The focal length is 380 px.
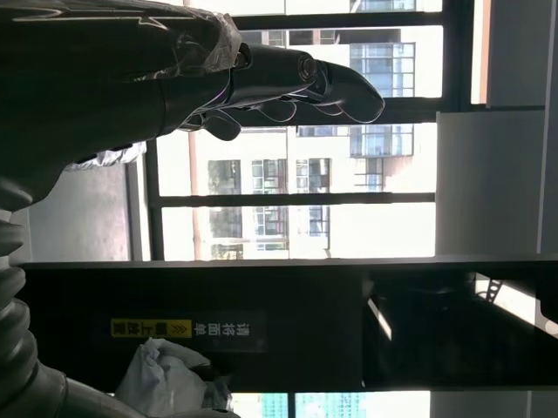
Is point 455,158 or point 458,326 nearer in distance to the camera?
point 458,326

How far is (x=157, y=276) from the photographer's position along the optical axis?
1.319 feet

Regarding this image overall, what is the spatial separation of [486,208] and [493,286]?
2.136 metres

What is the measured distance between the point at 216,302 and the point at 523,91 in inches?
98.25

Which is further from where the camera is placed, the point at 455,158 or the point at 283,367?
the point at 455,158

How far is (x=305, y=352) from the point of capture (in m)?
0.400

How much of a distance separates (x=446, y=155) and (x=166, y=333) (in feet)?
7.380

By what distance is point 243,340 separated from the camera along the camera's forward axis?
40.3cm

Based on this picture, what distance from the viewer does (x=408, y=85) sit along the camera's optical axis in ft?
8.072

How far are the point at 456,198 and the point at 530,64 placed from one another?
89.4cm

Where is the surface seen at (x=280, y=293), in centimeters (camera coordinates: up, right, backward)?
(-8.9, 0.1, -39.7)

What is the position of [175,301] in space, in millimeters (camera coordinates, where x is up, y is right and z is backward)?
(-100, -111, -403)

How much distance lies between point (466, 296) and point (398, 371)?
10.6 centimetres

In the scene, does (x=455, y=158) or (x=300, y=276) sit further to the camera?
(x=455, y=158)

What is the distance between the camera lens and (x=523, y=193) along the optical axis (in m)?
2.228

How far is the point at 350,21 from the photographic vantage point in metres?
2.466

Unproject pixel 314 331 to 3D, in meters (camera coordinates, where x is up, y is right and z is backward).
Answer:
(-0.130, 0.037, -0.398)

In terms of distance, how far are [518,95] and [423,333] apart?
2368 mm

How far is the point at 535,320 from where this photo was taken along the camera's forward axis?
388mm

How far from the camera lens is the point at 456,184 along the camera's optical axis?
7.487 feet

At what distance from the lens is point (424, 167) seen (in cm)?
255.5
